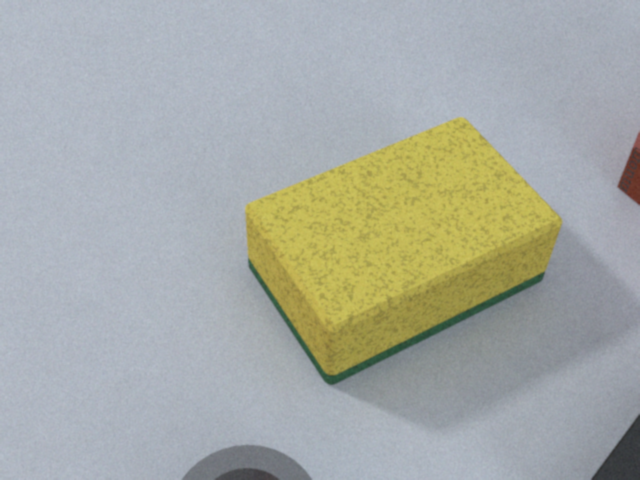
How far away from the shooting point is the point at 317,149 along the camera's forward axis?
0.423 m

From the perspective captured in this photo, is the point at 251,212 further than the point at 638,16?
No

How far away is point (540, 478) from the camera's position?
1.066 ft

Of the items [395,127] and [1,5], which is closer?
[395,127]

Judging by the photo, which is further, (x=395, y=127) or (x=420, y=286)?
(x=395, y=127)

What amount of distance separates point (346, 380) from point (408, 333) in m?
0.029

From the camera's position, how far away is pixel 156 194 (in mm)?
404

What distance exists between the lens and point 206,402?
341mm

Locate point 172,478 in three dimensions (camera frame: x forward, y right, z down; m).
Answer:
(0.322, -0.051, 0.082)

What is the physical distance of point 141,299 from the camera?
14.52 inches

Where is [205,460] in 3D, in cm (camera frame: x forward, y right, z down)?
(30.6, -3.7, 7.2)

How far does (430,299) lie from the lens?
1.106 feet

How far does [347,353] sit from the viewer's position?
333mm

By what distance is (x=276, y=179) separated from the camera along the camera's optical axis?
0.411 metres

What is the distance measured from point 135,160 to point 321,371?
0.138 m

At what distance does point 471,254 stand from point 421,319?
30 millimetres

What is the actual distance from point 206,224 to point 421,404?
120 millimetres
